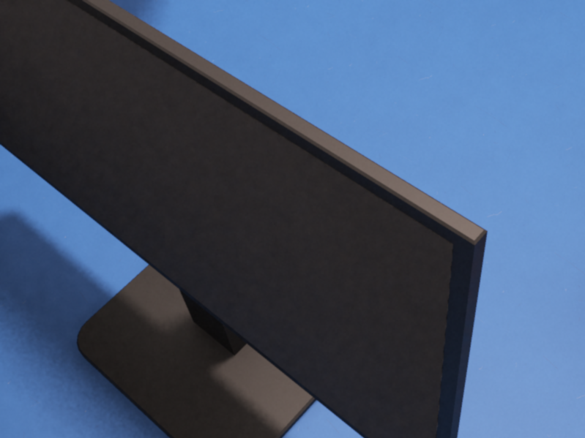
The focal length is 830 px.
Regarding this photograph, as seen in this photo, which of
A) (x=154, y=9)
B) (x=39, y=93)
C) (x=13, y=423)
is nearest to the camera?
(x=39, y=93)

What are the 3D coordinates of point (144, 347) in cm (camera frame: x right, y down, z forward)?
(-13.6, 11.9, 76.9)

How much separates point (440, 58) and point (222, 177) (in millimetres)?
577

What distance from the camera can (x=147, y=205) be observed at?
577 millimetres

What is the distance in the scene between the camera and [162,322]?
0.78 meters

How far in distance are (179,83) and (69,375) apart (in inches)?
18.12

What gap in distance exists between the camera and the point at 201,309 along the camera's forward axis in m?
0.72

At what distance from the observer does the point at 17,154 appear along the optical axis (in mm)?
773

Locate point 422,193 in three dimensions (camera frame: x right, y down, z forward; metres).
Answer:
(0.050, -0.010, 0.318)

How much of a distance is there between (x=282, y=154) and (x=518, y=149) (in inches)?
21.87

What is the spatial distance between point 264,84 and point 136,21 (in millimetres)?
570

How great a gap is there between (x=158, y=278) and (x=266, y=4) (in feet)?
1.34

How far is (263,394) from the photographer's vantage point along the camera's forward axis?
0.73 m

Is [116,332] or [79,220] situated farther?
[79,220]

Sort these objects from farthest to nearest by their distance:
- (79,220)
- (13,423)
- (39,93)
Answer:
(79,220) → (13,423) → (39,93)

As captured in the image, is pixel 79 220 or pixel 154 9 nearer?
pixel 79 220

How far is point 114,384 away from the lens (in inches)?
29.64

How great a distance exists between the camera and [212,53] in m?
1.00

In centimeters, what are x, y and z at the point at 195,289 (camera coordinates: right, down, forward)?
(-7.5, 5.4, 64.5)

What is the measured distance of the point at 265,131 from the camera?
36.2 centimetres

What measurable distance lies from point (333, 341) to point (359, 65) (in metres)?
0.53

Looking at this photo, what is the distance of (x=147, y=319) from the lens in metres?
0.79

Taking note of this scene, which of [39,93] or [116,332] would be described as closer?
[39,93]
